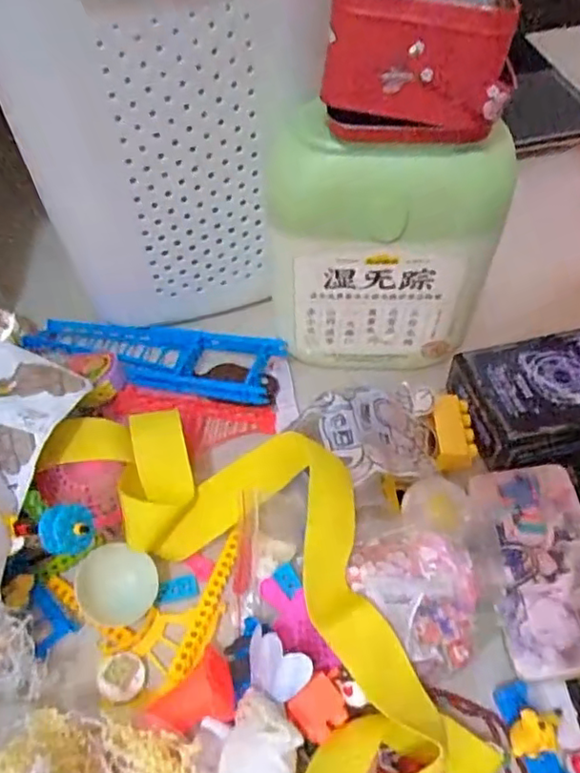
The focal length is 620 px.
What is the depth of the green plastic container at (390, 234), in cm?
49.3
